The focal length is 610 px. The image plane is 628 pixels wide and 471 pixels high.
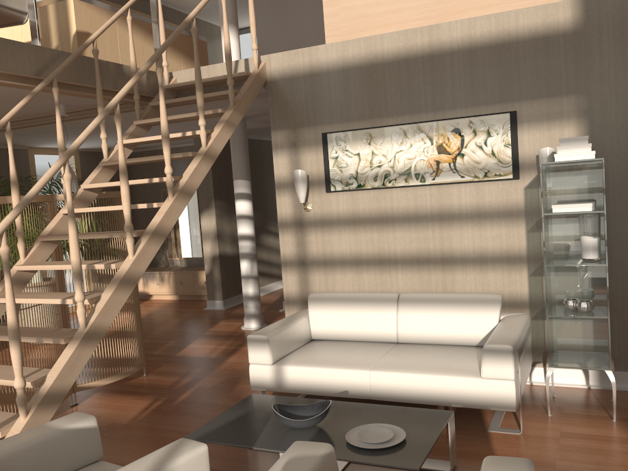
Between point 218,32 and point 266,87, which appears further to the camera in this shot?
point 218,32

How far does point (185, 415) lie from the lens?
4339mm

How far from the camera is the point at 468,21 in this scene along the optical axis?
14.5 feet

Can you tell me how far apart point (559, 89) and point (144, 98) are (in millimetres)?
3445

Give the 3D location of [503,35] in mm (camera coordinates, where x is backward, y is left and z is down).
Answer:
(-4316, -1351, -1426)

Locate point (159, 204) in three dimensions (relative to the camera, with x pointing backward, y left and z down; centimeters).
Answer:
(-396, 100, -20)

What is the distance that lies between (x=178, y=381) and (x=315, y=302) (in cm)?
146

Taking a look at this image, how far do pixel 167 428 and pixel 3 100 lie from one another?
3.14 meters

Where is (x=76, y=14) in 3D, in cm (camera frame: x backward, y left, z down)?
(-601, 234, -217)

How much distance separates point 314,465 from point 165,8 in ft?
34.8

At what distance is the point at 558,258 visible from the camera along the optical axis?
3983 millimetres

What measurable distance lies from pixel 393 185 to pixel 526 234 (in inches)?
41.9

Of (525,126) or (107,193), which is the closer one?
(525,126)

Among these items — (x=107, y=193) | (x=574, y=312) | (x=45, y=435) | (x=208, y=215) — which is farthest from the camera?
(x=208, y=215)

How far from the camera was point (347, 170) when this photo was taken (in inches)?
193

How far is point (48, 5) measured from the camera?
241 inches

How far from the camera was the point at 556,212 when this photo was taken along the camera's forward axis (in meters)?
3.75

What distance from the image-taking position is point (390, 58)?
4682 millimetres

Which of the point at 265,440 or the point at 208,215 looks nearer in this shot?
the point at 265,440

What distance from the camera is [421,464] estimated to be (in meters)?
2.65

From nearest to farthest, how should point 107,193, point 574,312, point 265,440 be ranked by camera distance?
1. point 265,440
2. point 574,312
3. point 107,193

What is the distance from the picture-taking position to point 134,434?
160 inches

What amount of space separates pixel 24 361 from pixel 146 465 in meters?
4.67
